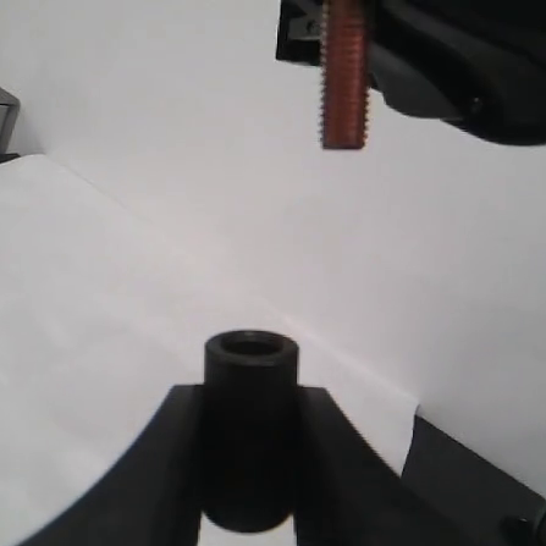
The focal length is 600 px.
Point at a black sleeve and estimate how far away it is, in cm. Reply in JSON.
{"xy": [252, 428], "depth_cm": 10.2}
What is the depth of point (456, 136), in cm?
61.2
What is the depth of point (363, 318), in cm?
70.3
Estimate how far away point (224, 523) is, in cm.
10.8
